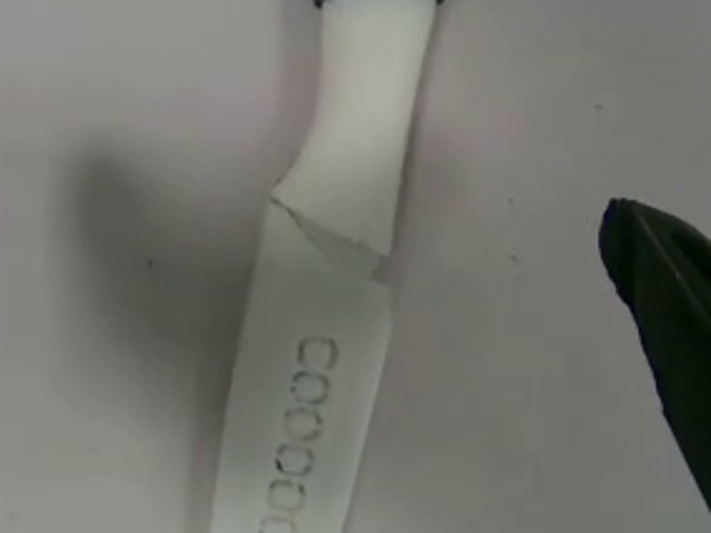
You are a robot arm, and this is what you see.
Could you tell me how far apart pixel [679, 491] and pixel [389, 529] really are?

About 2.1 in.

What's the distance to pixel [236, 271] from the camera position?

About 5.7 in.

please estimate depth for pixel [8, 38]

About 5.2 in.

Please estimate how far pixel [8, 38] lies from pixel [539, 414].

About 4.5 in.

